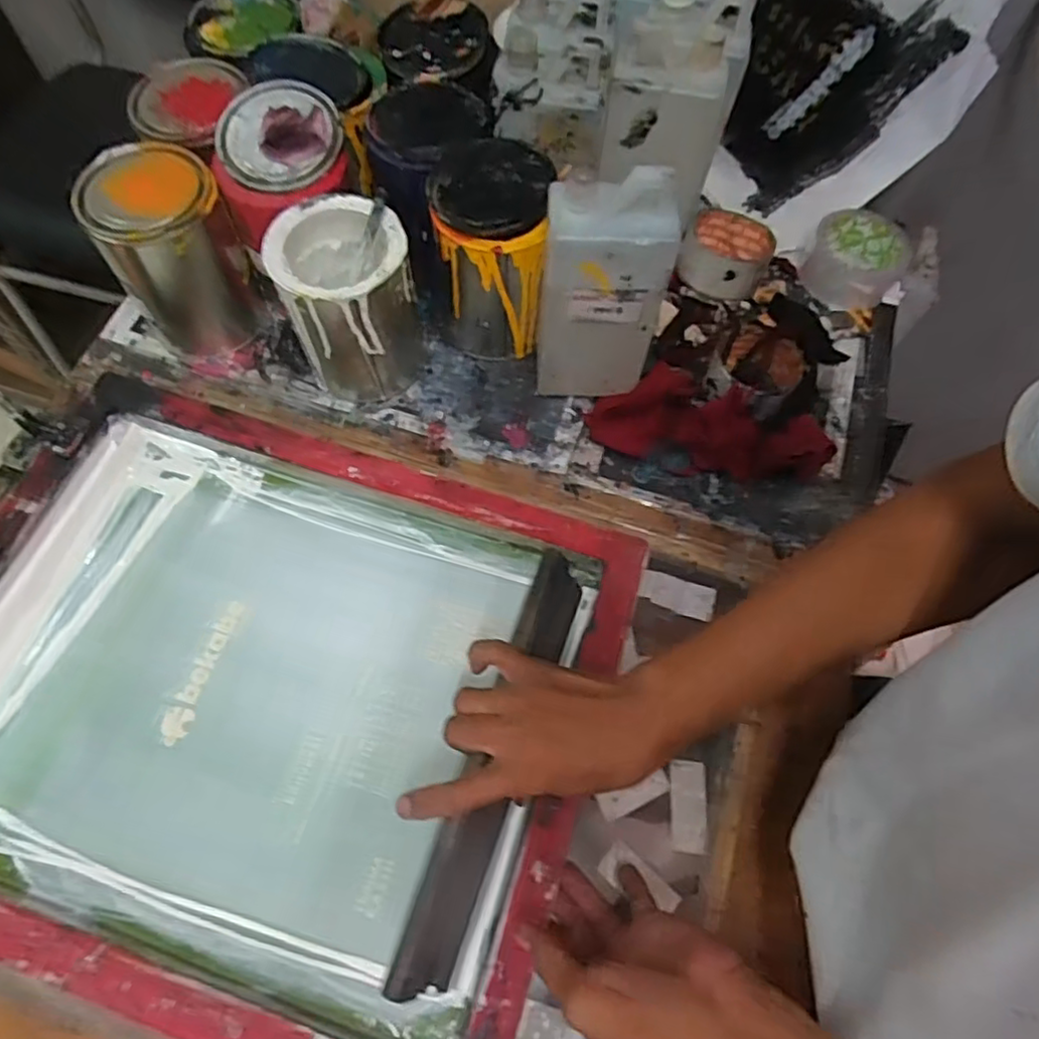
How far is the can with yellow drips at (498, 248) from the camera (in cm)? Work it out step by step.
Endpoints: (497, 137), (471, 354)
Actual size ≈ 19.8 cm
Size in pixels = √((497 − 471)² + (354 − 137)²) = 219 px
Focal length ≈ 660 px
Depth = focal length × actual size ÷ size in pixels = 660 × 19.8 ÷ 219 = 59.7 cm
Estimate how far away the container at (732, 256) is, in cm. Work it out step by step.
Endpoints: (744, 214), (705, 298)
Actual size ≈ 9.1 cm
Size in pixels = √((744 − 705)² + (298 − 214)²) = 93 px
Depth = focal length × actual size ÷ size in pixels = 660 × 9.1 ÷ 93 = 64.6 cm
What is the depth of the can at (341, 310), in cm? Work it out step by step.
Endpoints: (344, 193), (344, 400)
Actual size ≈ 18.2 cm
Size in pixels = 400 − 193 = 207 px
Depth = focal length × actual size ÷ size in pixels = 660 × 18.2 ÷ 207 = 58.0 cm
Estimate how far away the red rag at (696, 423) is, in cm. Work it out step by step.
Endpoints: (598, 399), (823, 466)
Actual size ≈ 21.6 cm
Size in pixels = √((823 − 598)² + (466 − 399)²) = 235 px
Depth = focal length × actual size ÷ size in pixels = 660 × 21.6 ÷ 235 = 60.7 cm
